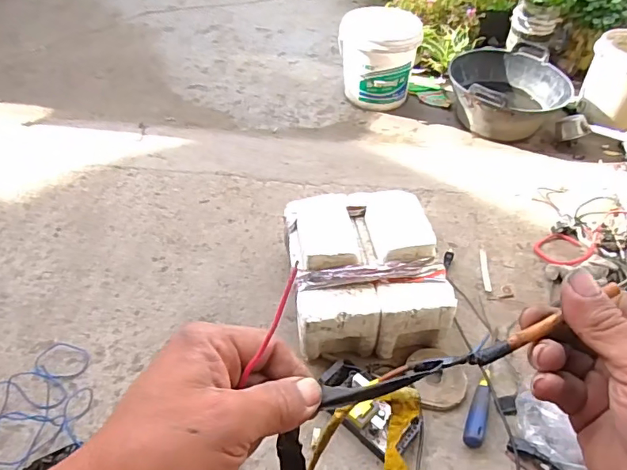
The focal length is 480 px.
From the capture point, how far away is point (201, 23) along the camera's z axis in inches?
69.48

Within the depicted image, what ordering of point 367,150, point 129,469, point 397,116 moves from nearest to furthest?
point 129,469 → point 367,150 → point 397,116

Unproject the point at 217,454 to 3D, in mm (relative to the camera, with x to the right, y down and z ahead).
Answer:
(-38, 88, 195)

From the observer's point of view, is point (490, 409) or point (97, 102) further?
point (97, 102)

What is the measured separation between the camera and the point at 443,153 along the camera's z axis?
129.5cm

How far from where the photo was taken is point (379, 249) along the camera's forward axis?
818mm

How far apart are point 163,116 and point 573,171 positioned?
1.151 m

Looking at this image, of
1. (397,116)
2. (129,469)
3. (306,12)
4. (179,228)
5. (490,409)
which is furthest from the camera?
(306,12)

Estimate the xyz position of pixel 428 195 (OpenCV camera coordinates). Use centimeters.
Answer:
(27.9, -9.6, 112.9)

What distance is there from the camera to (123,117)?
140.4 centimetres

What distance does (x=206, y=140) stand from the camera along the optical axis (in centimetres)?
130.3

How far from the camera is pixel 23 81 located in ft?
5.055

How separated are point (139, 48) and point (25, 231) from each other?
92.8 centimetres

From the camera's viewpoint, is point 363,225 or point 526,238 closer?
point 363,225

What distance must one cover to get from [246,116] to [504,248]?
84.0 cm

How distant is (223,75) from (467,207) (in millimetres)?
929

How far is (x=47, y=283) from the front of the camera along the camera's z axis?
0.908m

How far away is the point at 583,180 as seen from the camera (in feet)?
3.756

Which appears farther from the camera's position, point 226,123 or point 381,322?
point 226,123

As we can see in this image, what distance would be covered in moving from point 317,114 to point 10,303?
936mm

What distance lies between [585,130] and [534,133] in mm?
134

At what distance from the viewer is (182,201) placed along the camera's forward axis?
1078 millimetres

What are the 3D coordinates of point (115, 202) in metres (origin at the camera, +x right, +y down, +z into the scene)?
(-0.431, -0.072, 1.077)
